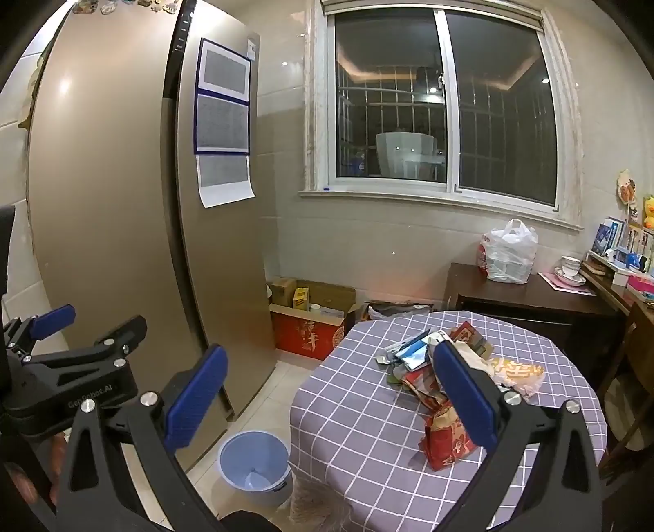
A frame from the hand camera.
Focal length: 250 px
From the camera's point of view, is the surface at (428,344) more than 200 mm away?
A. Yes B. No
A
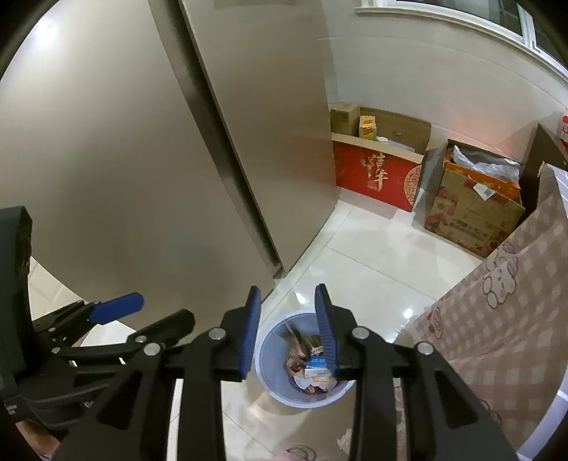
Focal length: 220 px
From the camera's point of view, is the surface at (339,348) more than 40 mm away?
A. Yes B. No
A
